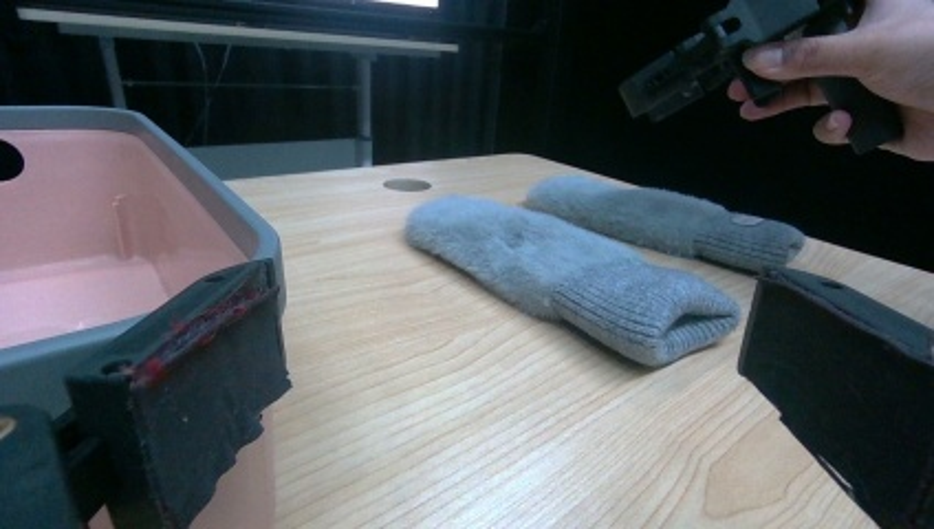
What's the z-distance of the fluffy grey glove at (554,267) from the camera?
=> 27.0 cm
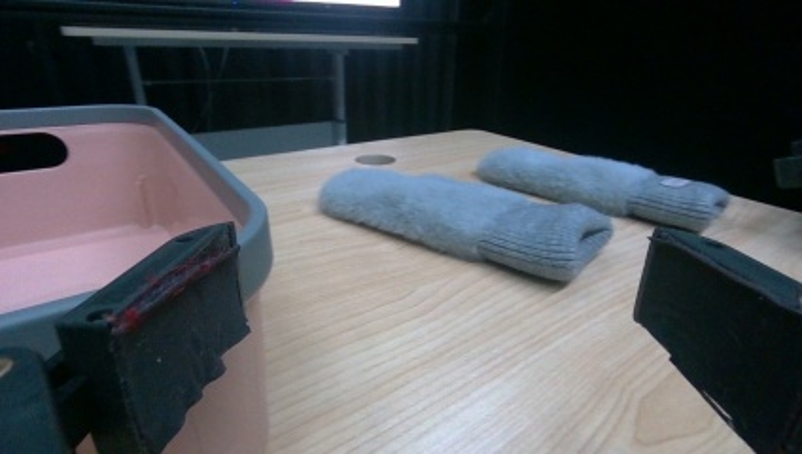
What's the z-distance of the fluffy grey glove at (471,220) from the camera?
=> 28.1 cm
